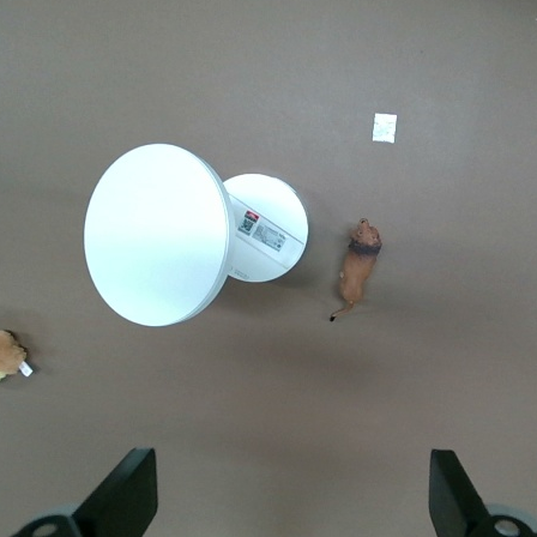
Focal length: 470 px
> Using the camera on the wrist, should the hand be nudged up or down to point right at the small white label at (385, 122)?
Up.
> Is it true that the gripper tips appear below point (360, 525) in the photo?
No.
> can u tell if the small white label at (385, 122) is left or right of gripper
Right.
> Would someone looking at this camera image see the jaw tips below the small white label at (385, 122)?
Yes.
